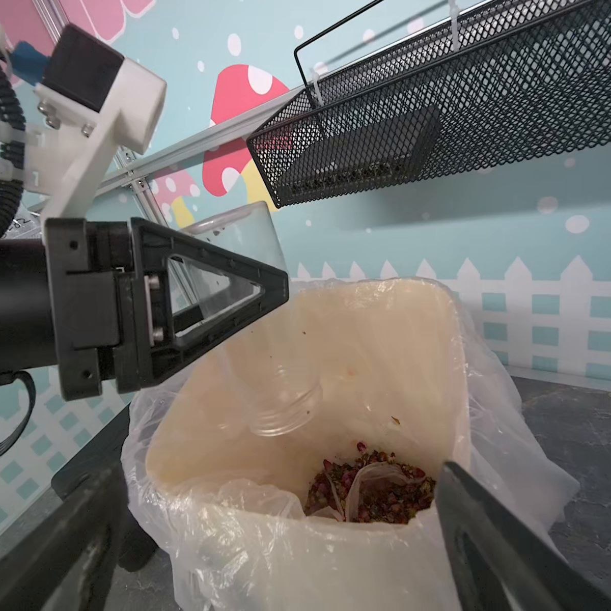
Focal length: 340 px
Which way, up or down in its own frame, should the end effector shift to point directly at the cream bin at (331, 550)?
It's down in the gripper's frame.
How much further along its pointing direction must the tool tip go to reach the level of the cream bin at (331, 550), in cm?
Roughly 2.4 cm ahead of the tips.
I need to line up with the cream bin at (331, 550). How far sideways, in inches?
0.8 in to the right, more or less.
